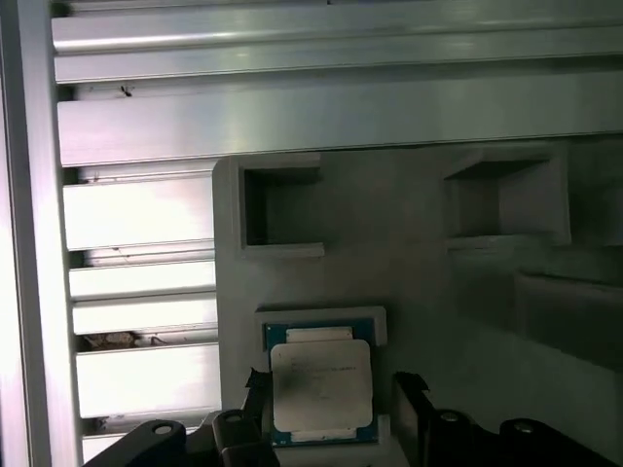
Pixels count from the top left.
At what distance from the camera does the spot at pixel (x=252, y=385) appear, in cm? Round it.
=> It's about 14 cm away.
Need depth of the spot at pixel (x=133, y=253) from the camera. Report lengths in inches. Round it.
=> The spot at pixel (x=133, y=253) sits about 7 in away.
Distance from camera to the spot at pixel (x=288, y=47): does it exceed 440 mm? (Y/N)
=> N
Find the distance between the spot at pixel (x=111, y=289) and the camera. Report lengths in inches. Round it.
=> 7 in.
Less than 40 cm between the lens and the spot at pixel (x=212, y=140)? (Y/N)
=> Y
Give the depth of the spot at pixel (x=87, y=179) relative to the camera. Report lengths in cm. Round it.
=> Roughly 19 cm from the viewpoint.
